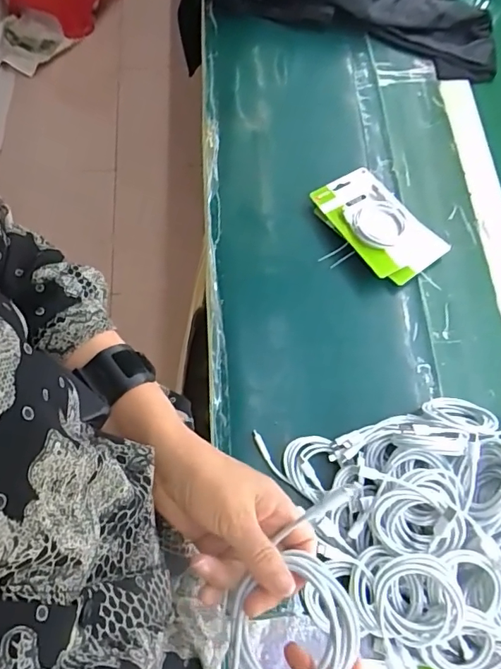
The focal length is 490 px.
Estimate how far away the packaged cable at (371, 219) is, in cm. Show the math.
Opposite edges: (333, 180), (423, 271)
Physical span ≈ 18.7 cm
Apparent span = sqrt((423 - 333)^2 + (271 - 180)^2) = 128 px
Distance from the camera = focal length * physical span / apparent span = 490 * 18.7 / 128 = 71.6 cm
